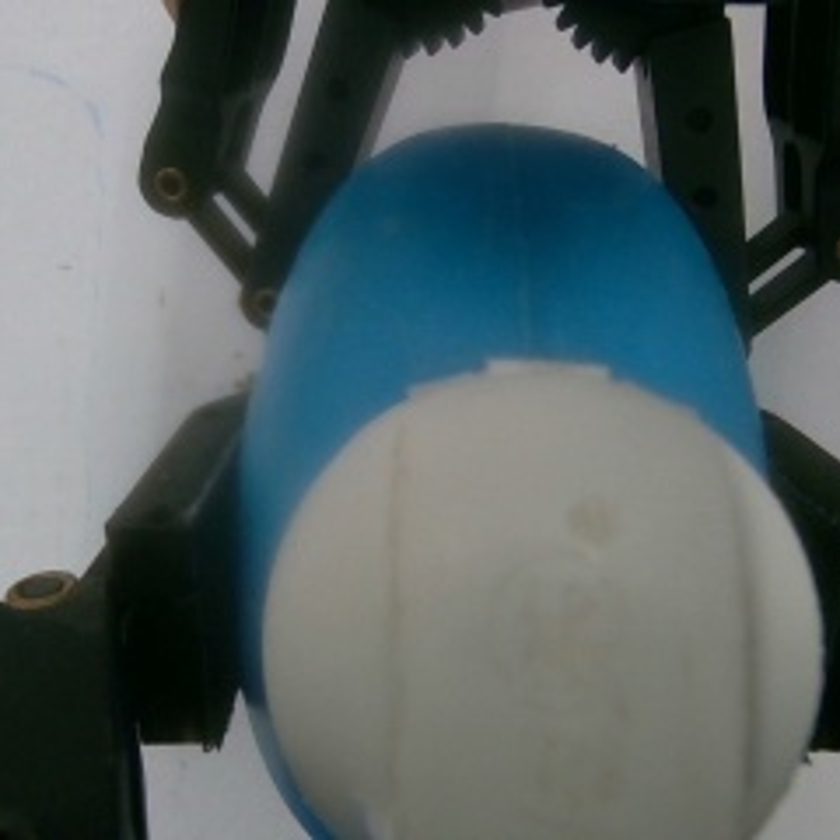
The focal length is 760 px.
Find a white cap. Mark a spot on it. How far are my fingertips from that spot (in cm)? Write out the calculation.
Where the fingertips would meet: at (467, 470), depth ≈ 11.4 cm
White cap: at (544, 617), depth ≈ 5.5 cm
Ahead = object depth - fingertip depth = 5.5 - 11.4 = -5.9 cm
Right of the fingertips ≈ 0.1 cm
Down from the fingertips ≈ 0.7 cm
Straight-line distance = √(ahead² + right² + down²) = √((-5.9)² + 0.1² + 0.7²) = 5.9 cm
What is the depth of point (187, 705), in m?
0.077
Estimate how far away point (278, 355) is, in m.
0.082
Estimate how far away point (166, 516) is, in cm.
7.4
